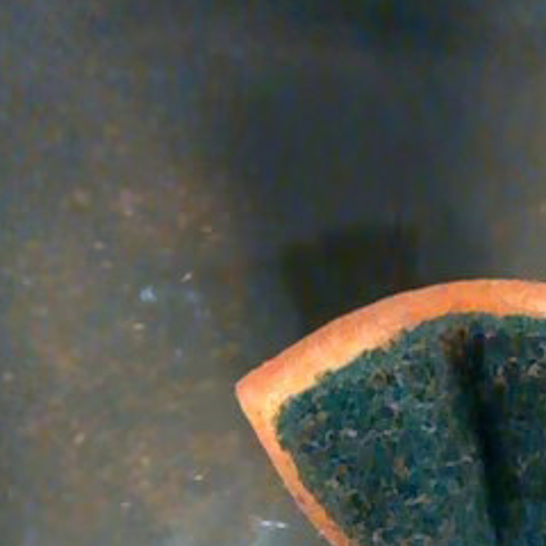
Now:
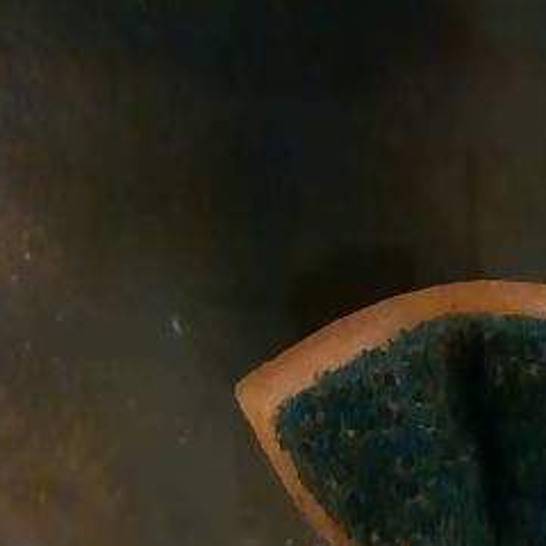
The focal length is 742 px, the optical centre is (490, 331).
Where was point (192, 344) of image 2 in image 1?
[286, 332]
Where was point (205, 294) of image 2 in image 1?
[302, 284]
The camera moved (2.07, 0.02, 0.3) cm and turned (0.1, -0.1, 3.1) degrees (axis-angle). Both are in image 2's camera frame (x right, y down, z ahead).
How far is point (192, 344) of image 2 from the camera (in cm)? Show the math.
Same point in image 1: (286, 332)
Lens distortion: small
With the camera's turn undone = (286, 332) rotated by (-0.1, 0.1, -3.1) degrees = (288, 344)
Disparity in x = 288 - 192 = 96 px
Pixels from centre = 288 - 490 = -202 px
Depth = (focal length * move right - pixels from centre * move ahead) / disparity = (742 * 2.07 - (-202) * 0.3) / 96 = (1535.94 - (-60.6)) / 96 = 1596.54 / 96 = 16.6 cm
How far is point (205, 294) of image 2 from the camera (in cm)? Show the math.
Same point in image 1: (302, 284)
Lens distortion: small
With the camera's turn undone = (302, 284) rotated by (-0.1, 0.1, -3.1) degrees = (301, 296)
Disparity in x = 301 - 205 = 96 px
Pixels from centre = 301 - 490 = -189 px
Depth = (focal length * move right - pixels from centre * move ahead) / disparity = (742 * 2.07 - (-189) * 0.3) / 96 = (1535.94 - (-56.7)) / 96 = 1592.64 / 96 = 16.6 cm
